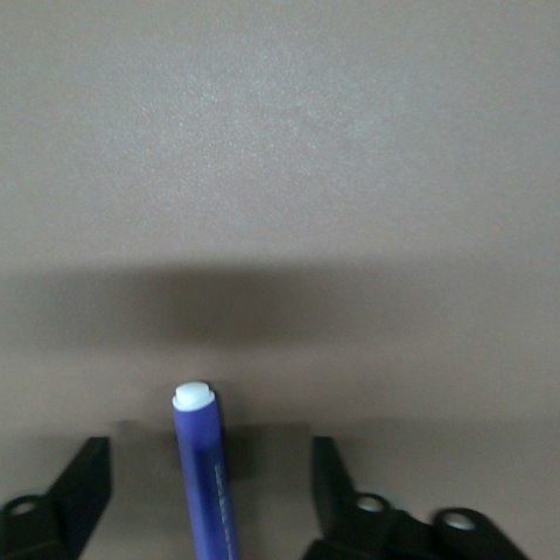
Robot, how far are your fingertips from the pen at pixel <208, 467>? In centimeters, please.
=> 0.7
